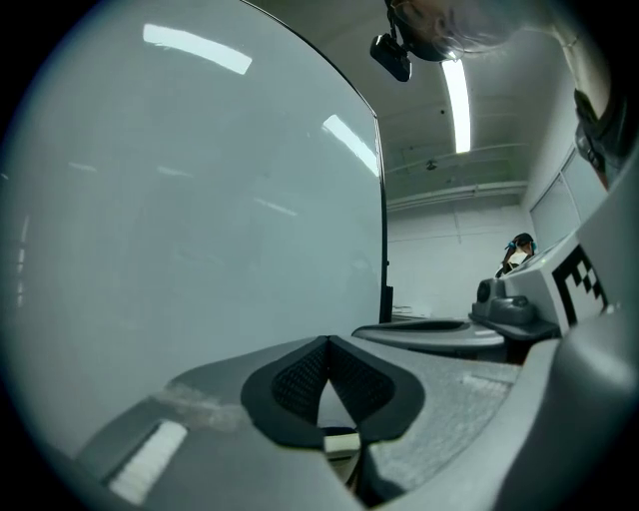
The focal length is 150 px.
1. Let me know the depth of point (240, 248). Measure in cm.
~12.2 centimetres
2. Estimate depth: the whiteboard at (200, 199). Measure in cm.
~9.8 centimetres
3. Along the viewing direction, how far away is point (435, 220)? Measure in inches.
~99.4 inches
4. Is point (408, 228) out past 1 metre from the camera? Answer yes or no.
yes
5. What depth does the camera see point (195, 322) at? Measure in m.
~0.092 metres
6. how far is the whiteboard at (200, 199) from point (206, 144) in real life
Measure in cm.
~5.5 centimetres
